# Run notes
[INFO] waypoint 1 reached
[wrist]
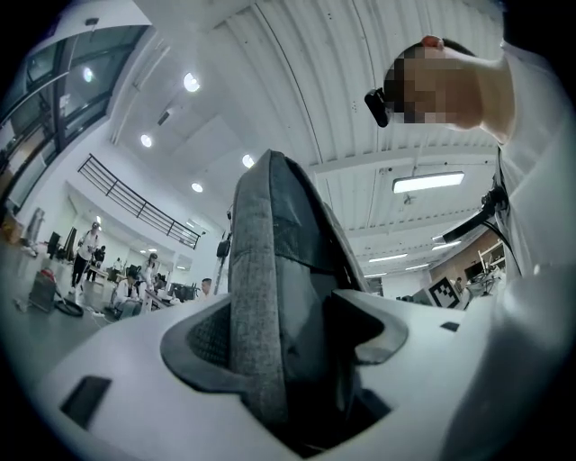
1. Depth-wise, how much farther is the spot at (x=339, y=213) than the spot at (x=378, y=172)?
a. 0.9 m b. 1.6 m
a. 0.9 m
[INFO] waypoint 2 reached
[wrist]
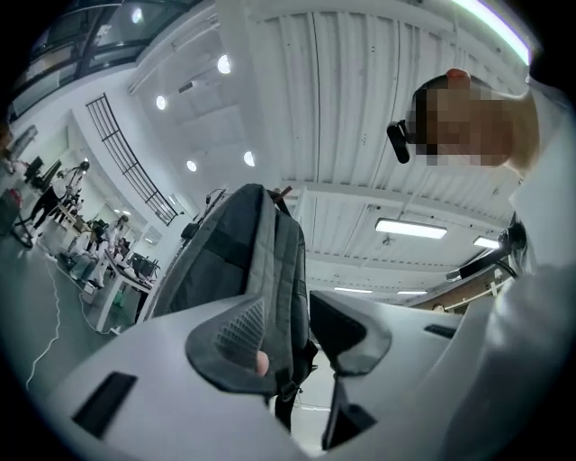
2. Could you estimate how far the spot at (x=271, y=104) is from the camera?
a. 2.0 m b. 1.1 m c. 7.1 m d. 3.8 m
b. 1.1 m
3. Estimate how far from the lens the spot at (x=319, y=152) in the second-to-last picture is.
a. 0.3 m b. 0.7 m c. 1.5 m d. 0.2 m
c. 1.5 m
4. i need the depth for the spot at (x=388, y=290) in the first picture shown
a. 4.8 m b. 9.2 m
a. 4.8 m
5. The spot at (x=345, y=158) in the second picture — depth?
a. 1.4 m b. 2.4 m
a. 1.4 m
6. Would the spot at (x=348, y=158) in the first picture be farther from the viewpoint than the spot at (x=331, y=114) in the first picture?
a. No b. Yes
b. Yes
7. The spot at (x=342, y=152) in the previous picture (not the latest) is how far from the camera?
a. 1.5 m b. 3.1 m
a. 1.5 m
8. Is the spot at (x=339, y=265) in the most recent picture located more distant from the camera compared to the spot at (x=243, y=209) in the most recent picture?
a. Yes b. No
a. Yes
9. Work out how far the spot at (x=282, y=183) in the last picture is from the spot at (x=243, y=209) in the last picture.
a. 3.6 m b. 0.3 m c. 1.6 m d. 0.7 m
c. 1.6 m
